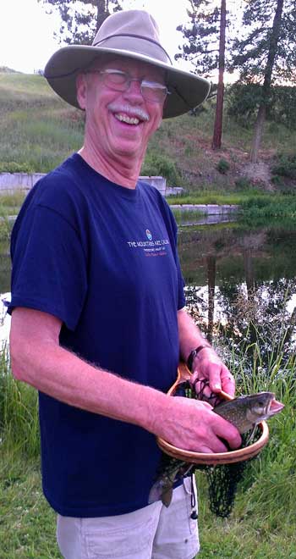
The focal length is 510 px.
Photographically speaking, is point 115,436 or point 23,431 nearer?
point 115,436

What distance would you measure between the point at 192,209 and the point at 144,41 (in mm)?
17803

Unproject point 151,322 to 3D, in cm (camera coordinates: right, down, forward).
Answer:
(1, 15, 172)

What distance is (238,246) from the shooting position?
48.3 feet

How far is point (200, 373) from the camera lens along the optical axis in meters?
1.96

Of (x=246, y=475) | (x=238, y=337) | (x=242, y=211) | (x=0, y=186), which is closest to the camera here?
(x=246, y=475)

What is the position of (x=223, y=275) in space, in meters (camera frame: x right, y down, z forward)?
(1.62, -0.08, 10.84)

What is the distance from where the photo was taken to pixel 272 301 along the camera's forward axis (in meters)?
8.17

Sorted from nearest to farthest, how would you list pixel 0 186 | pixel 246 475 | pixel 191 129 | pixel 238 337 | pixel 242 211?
1. pixel 246 475
2. pixel 238 337
3. pixel 0 186
4. pixel 242 211
5. pixel 191 129

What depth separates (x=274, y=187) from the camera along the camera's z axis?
26.9m

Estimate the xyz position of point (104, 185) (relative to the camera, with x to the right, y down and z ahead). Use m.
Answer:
(-0.15, -0.32, 1.70)

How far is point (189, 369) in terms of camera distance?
79.9 inches

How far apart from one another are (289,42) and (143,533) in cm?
2965

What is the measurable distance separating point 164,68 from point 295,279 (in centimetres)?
888

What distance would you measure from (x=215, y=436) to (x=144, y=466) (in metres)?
0.40

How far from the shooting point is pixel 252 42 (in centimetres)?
2742

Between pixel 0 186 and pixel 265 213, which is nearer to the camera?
pixel 0 186

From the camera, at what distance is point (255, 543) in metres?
2.93

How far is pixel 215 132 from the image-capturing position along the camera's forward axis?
92.1 feet

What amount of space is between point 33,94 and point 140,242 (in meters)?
31.6

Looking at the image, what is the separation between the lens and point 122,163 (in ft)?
5.79

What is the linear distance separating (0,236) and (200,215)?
30.7ft

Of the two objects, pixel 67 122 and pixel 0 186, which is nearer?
pixel 0 186
